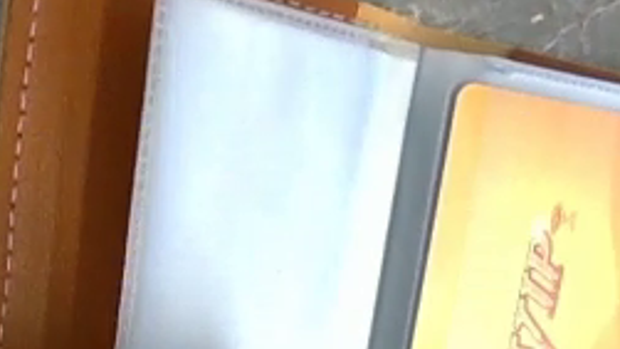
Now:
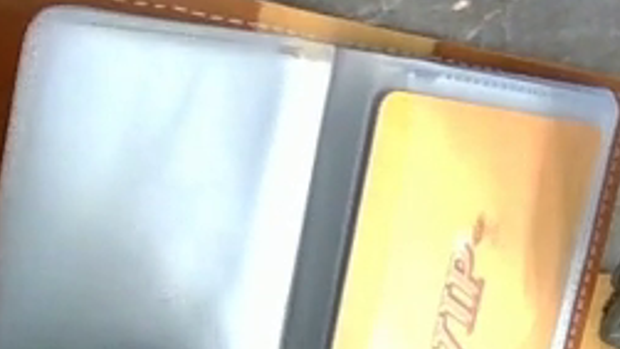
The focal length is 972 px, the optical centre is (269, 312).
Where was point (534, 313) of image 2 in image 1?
[616, 305]
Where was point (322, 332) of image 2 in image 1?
[399, 306]
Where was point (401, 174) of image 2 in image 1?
[472, 160]
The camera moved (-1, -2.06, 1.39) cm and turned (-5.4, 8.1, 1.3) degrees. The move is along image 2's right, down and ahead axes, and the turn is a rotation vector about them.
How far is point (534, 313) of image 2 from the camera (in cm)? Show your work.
Same point in image 1: (616, 305)
Lens distortion: small
Corrected for the turn = (616, 305) rotated by (5.4, -8.1, -1.3) degrees = (468, 209)
Disparity in y = 209 - 313 = -104 px
Pixels from centre = 209 - 312 = -103 px
Depth = (focal length * move down - pixels from centre * move ahead) / disparity = (972 * (-2.06) - (-103) * 1.39) / (-104) = (-2002.32 - (-143.17)) / (-104) = -1859.15 / (-104) = 17.9 cm
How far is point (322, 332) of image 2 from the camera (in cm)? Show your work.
Same point in image 1: (399, 306)
Lens distortion: small
Corrected for the turn = (399, 306) rotated by (5.4, -8.1, -1.3) degrees = (260, 213)
Disparity in y = 213 - 332 = -119 px
Pixels from centre = 213 - 312 = -99 px
Depth = (focal length * move down - pixels from centre * move ahead) / disparity = (972 * (-2.06) - (-99) * 1.39) / (-119) = (-2002.32 - (-137.61)) / (-119) = -1864.71 / (-119) = 15.7 cm
